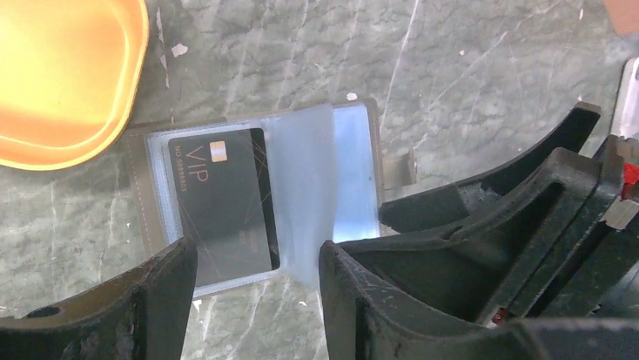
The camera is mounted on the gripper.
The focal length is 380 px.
[INFO] the orange tray at (36, 78) left-right offset from the gripper axis: left: 0.113 meters
[INFO] forward reach from the fingertips to the orange tray at (36, 78): 0.084 meters
